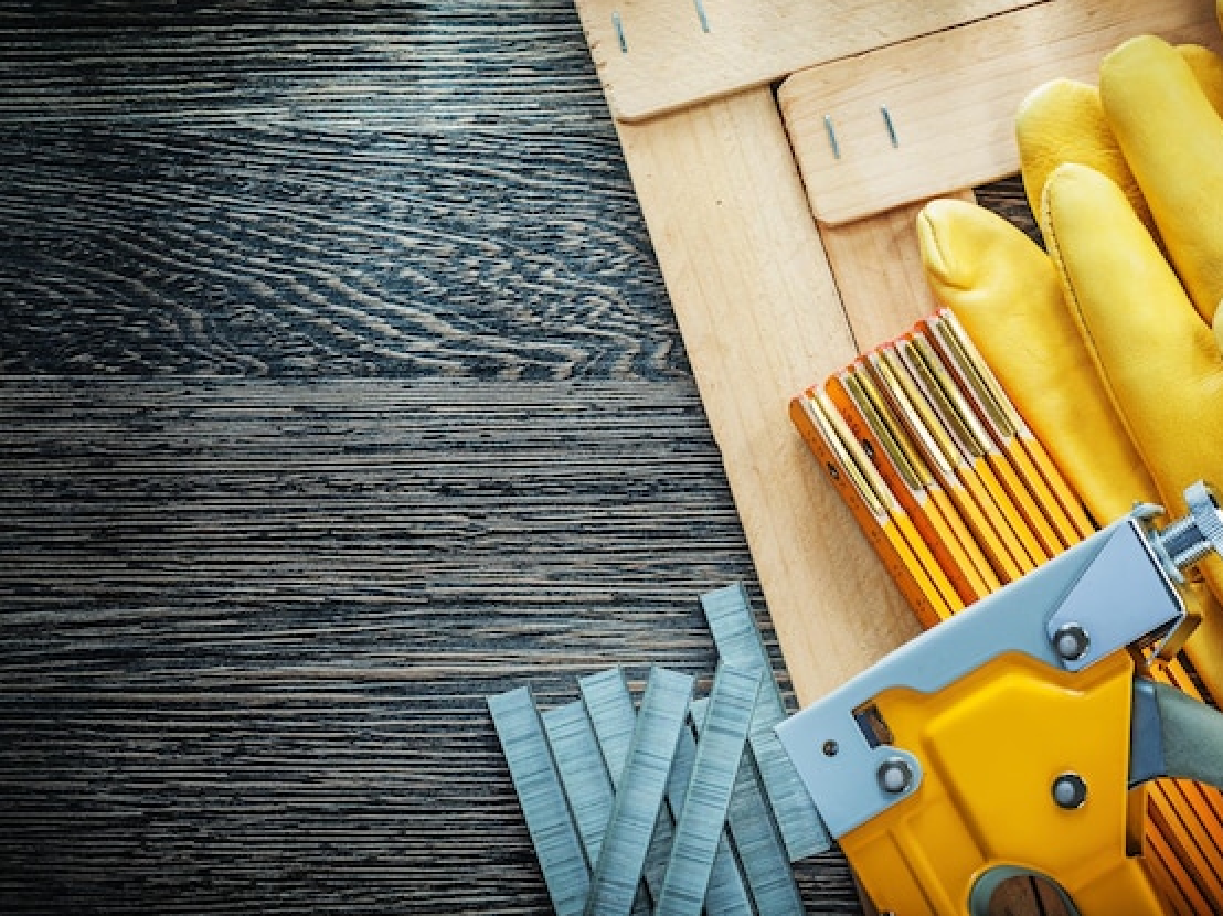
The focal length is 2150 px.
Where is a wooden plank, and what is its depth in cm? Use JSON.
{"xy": [760, 367], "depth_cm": 72.1}
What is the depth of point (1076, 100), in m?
0.71
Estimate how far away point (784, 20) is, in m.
0.73
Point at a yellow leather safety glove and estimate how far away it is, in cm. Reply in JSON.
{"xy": [1078, 416], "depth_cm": 70.6}
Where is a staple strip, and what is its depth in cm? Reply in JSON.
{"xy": [764, 720], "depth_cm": 70.5}
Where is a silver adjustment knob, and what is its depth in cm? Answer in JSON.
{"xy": [1202, 533], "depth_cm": 58.7}
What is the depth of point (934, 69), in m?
0.73
